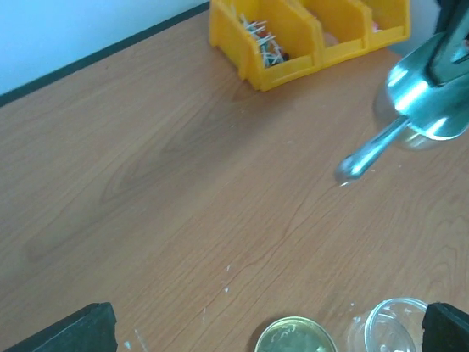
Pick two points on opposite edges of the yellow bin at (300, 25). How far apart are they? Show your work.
True size ≈ 32.5 cm
Opposite edges: (212, 45), (387, 45)
Apparent size = 387 − 212 = 175 px
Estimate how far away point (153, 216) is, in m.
0.383
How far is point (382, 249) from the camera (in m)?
0.416
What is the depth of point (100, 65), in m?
0.494
